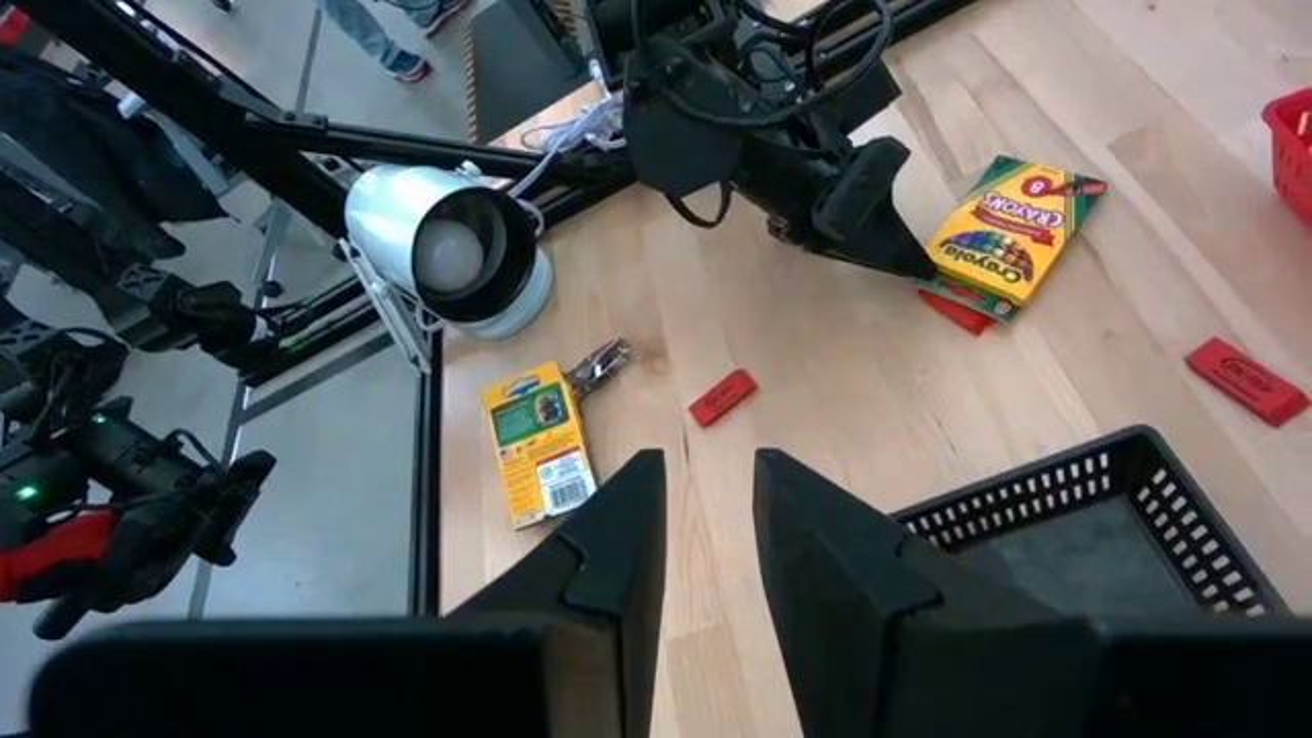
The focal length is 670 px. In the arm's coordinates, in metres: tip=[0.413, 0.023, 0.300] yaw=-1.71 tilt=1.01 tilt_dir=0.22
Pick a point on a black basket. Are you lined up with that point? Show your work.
Black basket: at (1046, 536)
Where the gripper would land if lowered vertically: (961, 680)
Error right in the picture: about 0.057 m
Error up in the picture: about 0.067 m
Picture right, in the arm's axes = (cos(yaw), sin(yaw)) = (cos(-1.71), sin(-1.71)) = (-0.139, -0.990)
Picture up, in the arm's axes = (-sin(yaw), cos(yaw)) = (0.990, -0.139)
Move = error right * picture right + error up * picture up = 0.057 * (-0.139, -0.990) + 0.067 * (0.990, -0.139) = (0.058, -0.066) m
Goal = tip + move = (0.413, 0.023) + (0.058, -0.066) = (0.471, -0.043) m
Distance to move = sqrt(0.058^2 + (-0.066)^2) = 0.088 m
Lined up (within 0.02 m)? 0.088 >= 0.02, so no
